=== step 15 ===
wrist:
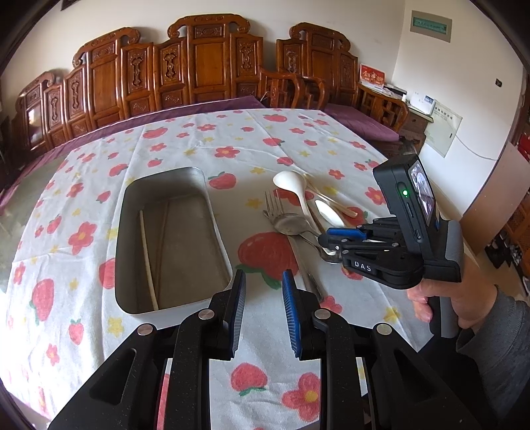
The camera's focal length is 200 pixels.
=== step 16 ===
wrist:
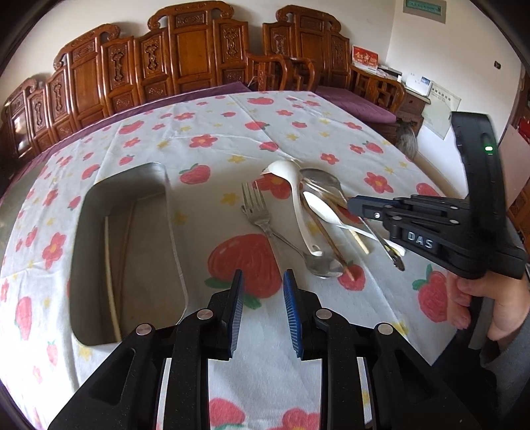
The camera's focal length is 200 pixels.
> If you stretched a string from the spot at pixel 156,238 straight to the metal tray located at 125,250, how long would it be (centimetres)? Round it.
4
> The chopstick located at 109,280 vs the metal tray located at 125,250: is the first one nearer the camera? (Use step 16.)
Yes
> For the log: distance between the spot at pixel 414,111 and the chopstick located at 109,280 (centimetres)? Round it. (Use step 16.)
189
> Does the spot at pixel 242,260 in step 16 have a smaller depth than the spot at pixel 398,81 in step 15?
Yes
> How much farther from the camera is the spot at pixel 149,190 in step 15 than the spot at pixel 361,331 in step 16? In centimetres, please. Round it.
21
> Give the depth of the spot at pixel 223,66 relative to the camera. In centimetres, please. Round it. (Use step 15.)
97
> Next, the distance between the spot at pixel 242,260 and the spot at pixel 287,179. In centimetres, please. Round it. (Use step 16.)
12
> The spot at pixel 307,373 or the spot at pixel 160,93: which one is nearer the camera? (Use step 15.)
spot at pixel 307,373
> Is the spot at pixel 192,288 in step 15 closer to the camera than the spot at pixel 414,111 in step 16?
Yes
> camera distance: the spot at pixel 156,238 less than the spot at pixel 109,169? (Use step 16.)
Yes
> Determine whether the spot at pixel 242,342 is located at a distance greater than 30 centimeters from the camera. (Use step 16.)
No
